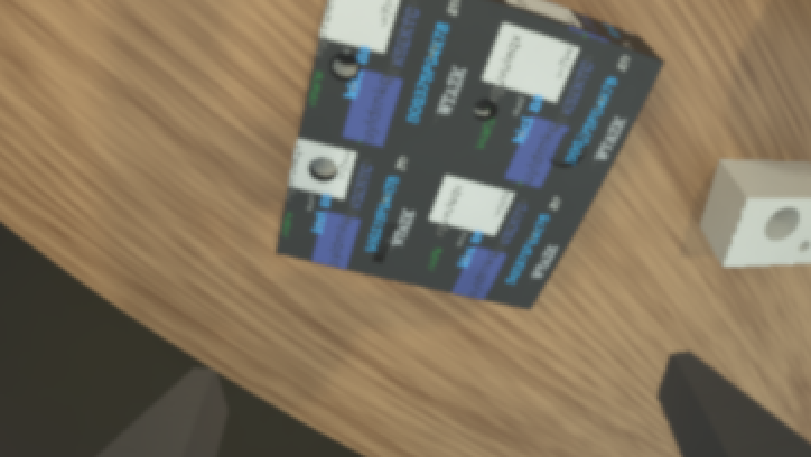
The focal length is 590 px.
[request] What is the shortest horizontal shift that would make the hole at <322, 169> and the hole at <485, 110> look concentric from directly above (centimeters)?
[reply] 7.4
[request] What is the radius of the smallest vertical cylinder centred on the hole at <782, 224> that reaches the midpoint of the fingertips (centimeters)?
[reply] 18.4
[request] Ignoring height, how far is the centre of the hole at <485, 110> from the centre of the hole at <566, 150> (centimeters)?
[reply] 4.0
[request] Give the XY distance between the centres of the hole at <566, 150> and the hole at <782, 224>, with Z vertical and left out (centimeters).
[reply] 12.9
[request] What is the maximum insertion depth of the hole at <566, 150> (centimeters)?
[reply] 0.3
